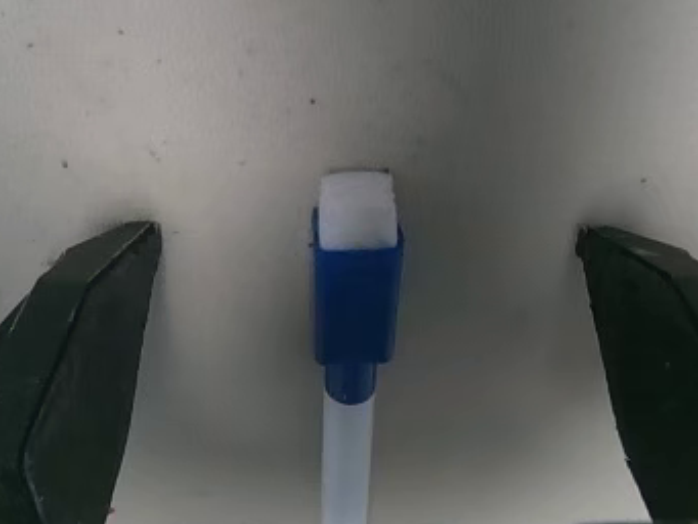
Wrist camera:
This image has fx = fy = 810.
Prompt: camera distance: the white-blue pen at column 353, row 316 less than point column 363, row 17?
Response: No.

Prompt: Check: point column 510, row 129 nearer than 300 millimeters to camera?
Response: Yes.

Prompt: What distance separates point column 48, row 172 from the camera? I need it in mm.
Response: 107 millimeters.

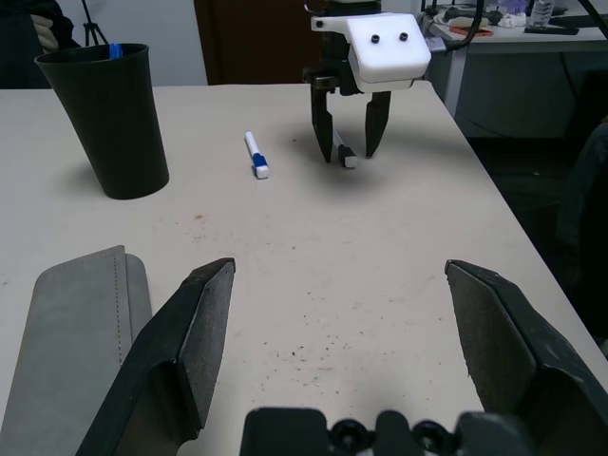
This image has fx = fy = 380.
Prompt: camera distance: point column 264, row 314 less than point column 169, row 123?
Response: Yes.

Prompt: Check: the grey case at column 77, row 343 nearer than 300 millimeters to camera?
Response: Yes.

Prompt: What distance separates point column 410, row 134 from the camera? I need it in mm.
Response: 418 millimeters.

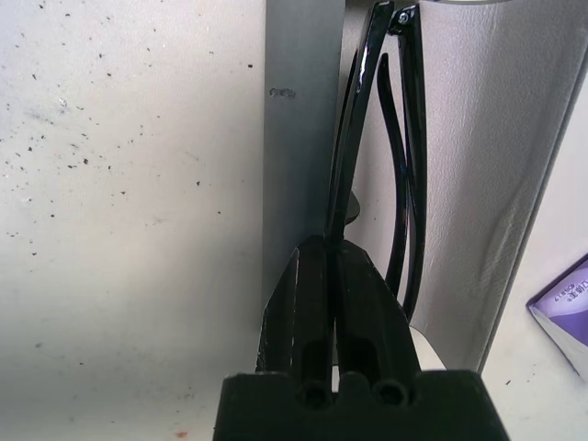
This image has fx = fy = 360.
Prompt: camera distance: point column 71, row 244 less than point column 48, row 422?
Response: Yes.

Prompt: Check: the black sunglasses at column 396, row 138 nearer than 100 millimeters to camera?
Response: No.

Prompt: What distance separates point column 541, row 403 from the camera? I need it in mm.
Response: 257 millimeters.

